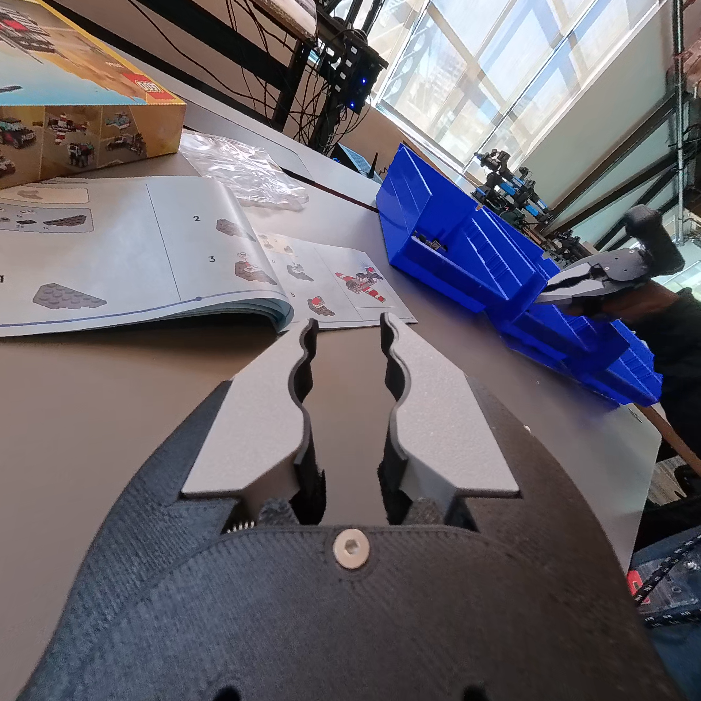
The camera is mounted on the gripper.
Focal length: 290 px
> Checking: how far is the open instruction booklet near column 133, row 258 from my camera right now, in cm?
17.5 cm.
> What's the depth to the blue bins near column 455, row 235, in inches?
Roughly 25.3 in from the viewpoint.
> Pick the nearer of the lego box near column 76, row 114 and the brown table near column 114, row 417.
Closer: the brown table
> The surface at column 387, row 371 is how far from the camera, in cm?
The surface at column 387, row 371 sits about 11.1 cm away.
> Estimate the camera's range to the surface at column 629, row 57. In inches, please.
124.9 in or so.
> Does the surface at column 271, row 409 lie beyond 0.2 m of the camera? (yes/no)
no
